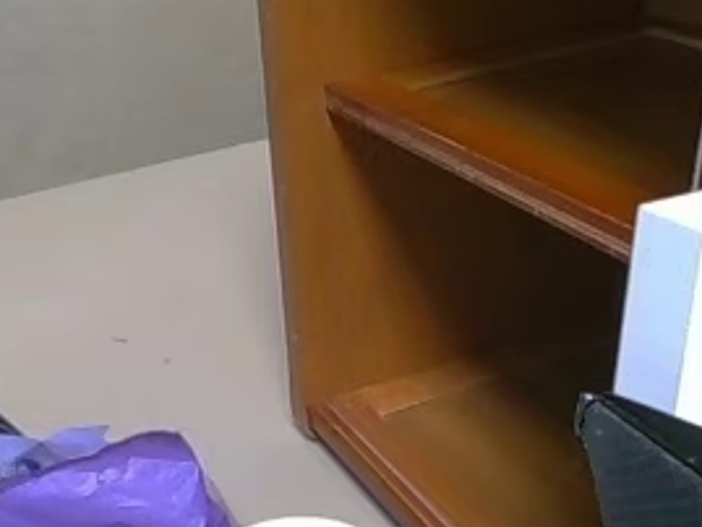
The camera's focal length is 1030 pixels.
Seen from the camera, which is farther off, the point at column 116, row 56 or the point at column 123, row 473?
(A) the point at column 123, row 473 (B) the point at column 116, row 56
B

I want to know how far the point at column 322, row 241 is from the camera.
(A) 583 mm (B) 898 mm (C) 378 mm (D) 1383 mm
C

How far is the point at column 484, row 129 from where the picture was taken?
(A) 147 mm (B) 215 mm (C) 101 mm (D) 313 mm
D

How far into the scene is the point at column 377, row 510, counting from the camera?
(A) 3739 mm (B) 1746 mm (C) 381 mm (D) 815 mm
C

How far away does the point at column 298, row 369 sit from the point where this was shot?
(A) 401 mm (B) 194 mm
A

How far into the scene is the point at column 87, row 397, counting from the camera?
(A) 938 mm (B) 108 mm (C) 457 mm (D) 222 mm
C

